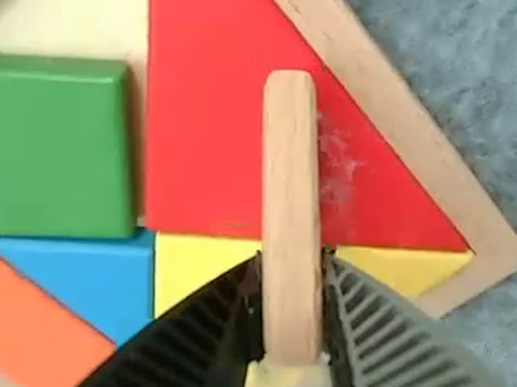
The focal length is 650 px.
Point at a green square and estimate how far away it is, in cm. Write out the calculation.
Position in the image: (31, 129)
Endpoints: (27, 57), (27, 234)
Span in the image = 234 - 57 = 177 px
True span: about 3.5 cm
Depth = focal length * true span / span in the image = 650 * 3.5 / 177 = 12.9 cm
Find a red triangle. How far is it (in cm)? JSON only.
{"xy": [223, 35], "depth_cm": 11.4}
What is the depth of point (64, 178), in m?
0.124
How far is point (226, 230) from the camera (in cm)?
13.4
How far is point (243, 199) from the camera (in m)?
0.130
